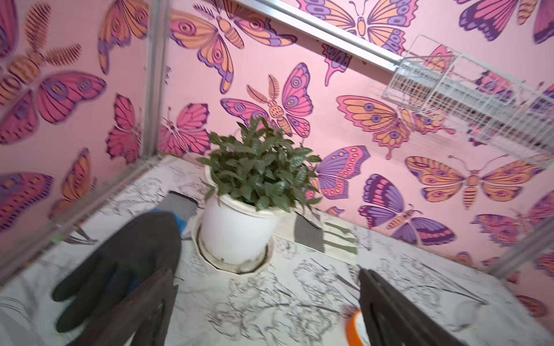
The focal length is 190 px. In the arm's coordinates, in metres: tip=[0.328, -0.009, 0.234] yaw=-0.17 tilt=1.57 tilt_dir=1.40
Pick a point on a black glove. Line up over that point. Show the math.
Black glove: at (126, 257)
Going straight down, the gripper lands: below the image
Offset right in the image: about -0.138 m
Offset up in the image: about 0.128 m
Image right, in the arm's axes = (cos(yaw), sin(yaw)) = (cos(-0.17), sin(-0.17)) = (0.986, -0.169)
Image up, in the arm's axes = (-sin(yaw), cos(yaw)) = (0.169, 0.986)
Move = offset right * image right + offset up * image up = -0.138 * (0.986, -0.169) + 0.128 * (0.169, 0.986) = (-0.114, 0.150) m
New position = tip + move = (0.328, -0.009) + (-0.114, 0.150) = (0.214, 0.141) m
Length of the move = sqrt((-0.114)^2 + 0.150^2) = 0.188 m
Already lined up (within 0.02 m)? 0.188 >= 0.02, so no
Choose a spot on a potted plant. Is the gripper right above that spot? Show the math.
Potted plant: at (240, 230)
Going straight down, the gripper lands: below the image
Offset right in the image: about 0.004 m
Offset up in the image: about 0.162 m
Image right, in the arm's axes = (cos(yaw), sin(yaw)) = (cos(-0.17), sin(-0.17)) = (0.986, -0.169)
Image up, in the arm's axes = (-sin(yaw), cos(yaw)) = (0.169, 0.986)
Move = offset right * image right + offset up * image up = 0.004 * (0.986, -0.169) + 0.162 * (0.169, 0.986) = (0.031, 0.159) m
New position = tip + move = (0.328, -0.009) + (0.031, 0.159) = (0.359, 0.150) m
Length of the move = sqrt(0.031^2 + 0.159^2) = 0.162 m
Lined up (within 0.02 m)? 0.162 >= 0.02, so no
